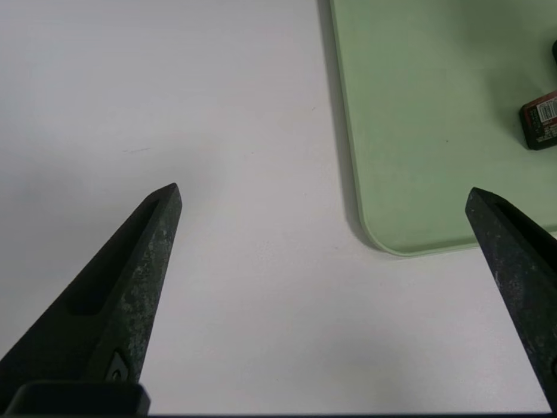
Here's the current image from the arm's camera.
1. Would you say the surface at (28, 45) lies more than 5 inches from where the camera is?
Yes.
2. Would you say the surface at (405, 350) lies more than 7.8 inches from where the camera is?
Yes.
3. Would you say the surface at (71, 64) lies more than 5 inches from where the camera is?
Yes.
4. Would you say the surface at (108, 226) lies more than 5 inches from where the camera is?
Yes.
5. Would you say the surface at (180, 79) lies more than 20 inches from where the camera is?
No.
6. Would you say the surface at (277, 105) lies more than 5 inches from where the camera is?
Yes.
